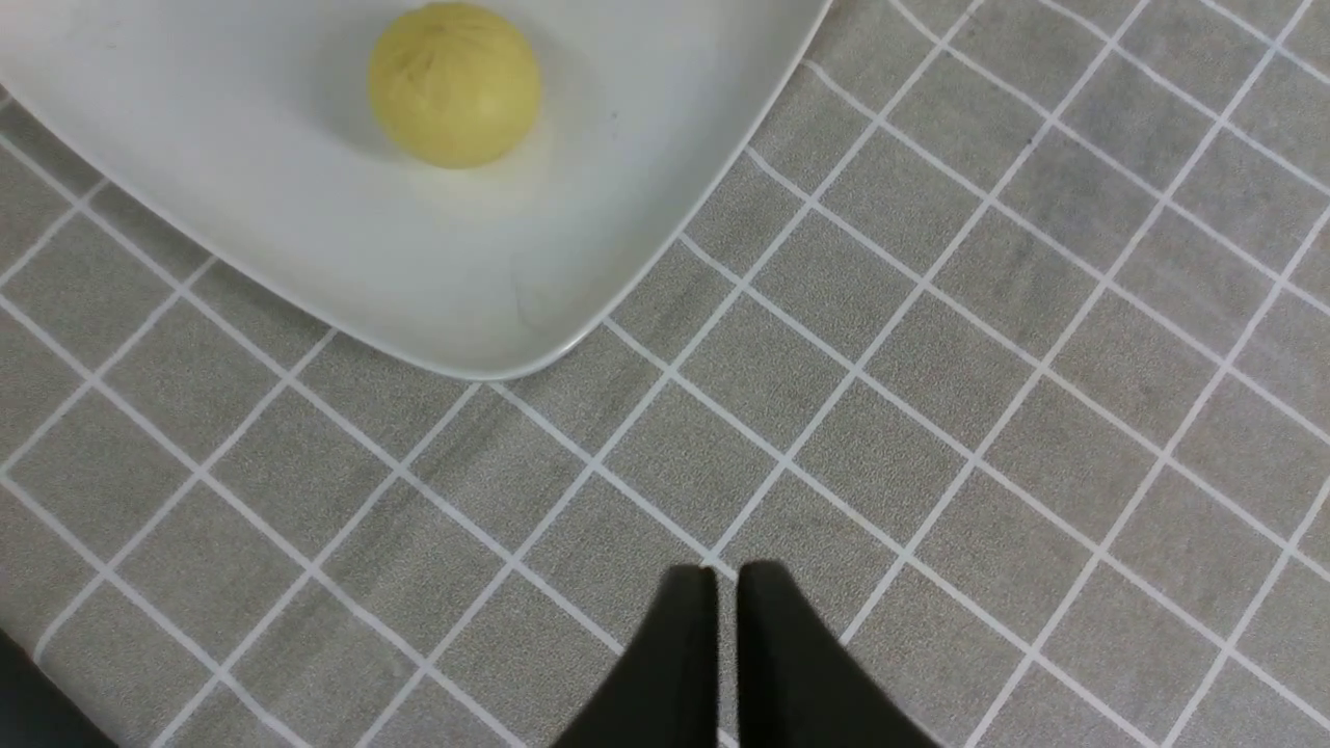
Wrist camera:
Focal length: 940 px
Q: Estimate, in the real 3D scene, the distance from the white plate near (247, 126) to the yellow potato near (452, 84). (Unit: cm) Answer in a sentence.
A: I'd say 8.7 centimeters.
